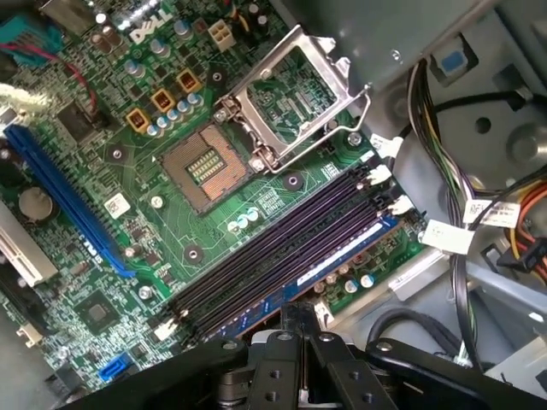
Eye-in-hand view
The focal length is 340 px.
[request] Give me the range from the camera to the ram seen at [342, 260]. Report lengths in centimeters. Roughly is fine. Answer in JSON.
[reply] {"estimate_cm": 19}
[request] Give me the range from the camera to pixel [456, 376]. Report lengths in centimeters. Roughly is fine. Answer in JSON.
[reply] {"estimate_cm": 9}
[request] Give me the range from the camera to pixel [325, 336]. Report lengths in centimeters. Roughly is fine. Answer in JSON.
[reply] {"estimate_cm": 12}
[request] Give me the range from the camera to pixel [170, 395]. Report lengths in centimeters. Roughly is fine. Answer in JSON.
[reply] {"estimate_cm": 9}
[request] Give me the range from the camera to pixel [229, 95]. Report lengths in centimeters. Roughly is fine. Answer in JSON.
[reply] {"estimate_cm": 19}
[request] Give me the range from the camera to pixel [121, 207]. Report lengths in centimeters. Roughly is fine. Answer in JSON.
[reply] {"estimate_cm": 20}
